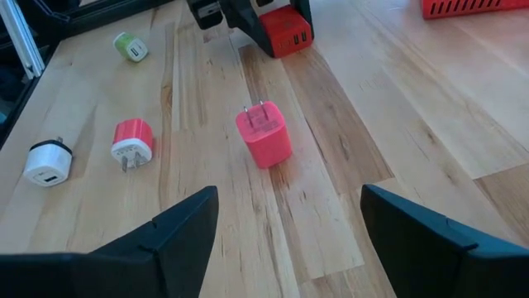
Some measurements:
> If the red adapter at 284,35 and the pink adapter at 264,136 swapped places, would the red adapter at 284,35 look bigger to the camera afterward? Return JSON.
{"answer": "yes"}
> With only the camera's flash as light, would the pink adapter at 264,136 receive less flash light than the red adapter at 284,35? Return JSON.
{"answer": "no"}
